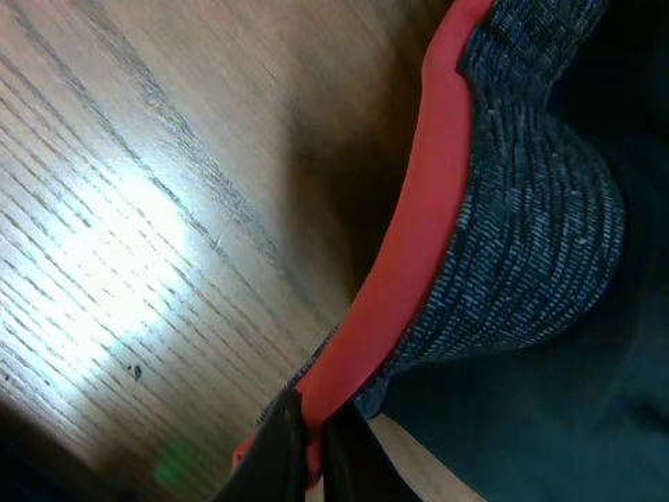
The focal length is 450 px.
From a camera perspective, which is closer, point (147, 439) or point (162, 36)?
point (162, 36)

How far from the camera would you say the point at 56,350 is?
0.534 ft

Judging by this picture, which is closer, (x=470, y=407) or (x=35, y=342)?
(x=35, y=342)

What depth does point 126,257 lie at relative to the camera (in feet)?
0.514

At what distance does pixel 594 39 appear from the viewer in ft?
0.500

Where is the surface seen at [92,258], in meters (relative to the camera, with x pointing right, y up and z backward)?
(-0.085, -0.003, -0.155)

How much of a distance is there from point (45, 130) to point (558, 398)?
21.6 centimetres

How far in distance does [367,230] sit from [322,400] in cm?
9.3

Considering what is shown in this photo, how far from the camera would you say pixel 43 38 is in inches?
5.26

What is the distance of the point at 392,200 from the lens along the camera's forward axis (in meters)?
0.165

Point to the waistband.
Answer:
(423,280)

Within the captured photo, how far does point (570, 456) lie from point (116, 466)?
7.54 inches

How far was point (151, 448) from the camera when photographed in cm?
18.0

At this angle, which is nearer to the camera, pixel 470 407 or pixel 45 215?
pixel 45 215

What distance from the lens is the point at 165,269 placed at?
16.0cm

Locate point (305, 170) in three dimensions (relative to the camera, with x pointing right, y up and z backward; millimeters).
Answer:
(-10, 28, -157)

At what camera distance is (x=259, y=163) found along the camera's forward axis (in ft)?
0.507

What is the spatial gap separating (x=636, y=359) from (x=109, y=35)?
0.742 feet
